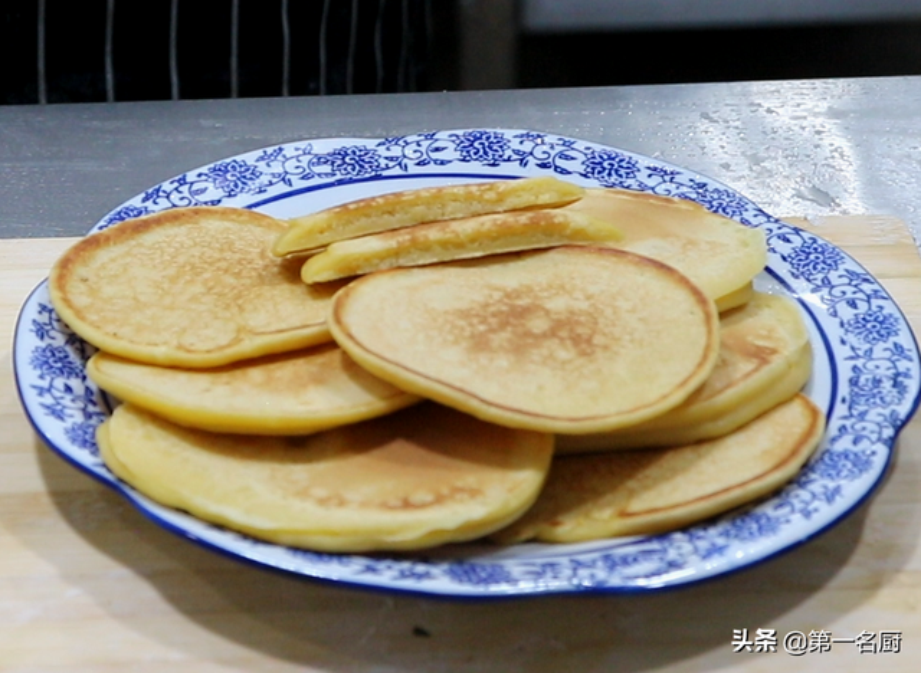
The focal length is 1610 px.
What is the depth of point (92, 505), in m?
0.537
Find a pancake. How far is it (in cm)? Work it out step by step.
Pixel: (338, 478)
Edge pixels: (105, 460), (541, 482)
Size in the image = sqrt((541 - 105)**2 + (482 - 460)**2) = 437 px
True size ~ 13.3 cm
Depth = focal length * true size / size in the image = 1610 * 13.3 / 437 = 49.0 cm
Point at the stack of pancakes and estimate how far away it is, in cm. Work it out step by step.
Pixel: (446, 367)
Edge pixels: (89, 361), (809, 373)
Size in the image = sqrt((809 - 89)**2 + (373 - 361)**2) = 720 px
True size ~ 23.3 cm
Depth = focal length * true size / size in the image = 1610 * 23.3 / 720 = 52.1 cm
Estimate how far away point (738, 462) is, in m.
0.511
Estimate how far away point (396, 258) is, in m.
0.544
